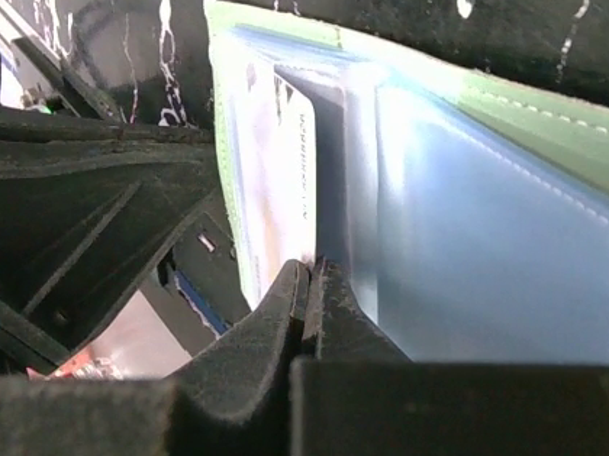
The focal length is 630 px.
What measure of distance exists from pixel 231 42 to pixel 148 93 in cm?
9.0

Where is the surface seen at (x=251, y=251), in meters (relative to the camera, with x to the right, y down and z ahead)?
(-0.016, 0.007, 0.197)

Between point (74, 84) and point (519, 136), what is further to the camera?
point (74, 84)

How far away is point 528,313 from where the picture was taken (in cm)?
11.8

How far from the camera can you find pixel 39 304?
18.4 cm

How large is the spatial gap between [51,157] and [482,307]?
0.117m

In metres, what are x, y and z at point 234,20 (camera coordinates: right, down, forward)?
(-0.020, -0.060, 0.179)

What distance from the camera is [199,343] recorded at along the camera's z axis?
33.6 cm

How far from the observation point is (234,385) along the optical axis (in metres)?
0.076

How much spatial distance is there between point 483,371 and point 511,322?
9.4cm

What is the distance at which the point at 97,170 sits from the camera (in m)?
0.179

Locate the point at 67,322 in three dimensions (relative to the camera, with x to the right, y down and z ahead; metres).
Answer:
(-0.069, 0.028, 0.191)

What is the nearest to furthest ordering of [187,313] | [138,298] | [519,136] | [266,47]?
[519,136] < [266,47] < [187,313] < [138,298]

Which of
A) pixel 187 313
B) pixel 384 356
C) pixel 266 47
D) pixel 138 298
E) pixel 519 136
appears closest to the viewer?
pixel 384 356

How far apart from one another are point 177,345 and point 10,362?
204 millimetres

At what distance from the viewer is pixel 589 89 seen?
0.321 ft

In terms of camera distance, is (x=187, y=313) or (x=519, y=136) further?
(x=187, y=313)

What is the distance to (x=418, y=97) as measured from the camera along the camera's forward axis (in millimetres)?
123

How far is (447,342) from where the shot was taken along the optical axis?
0.140m

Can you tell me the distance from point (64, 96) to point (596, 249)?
32.1 cm

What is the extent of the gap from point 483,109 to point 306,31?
5.8 cm

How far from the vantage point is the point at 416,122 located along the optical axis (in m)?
0.125

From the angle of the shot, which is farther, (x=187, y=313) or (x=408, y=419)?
(x=187, y=313)
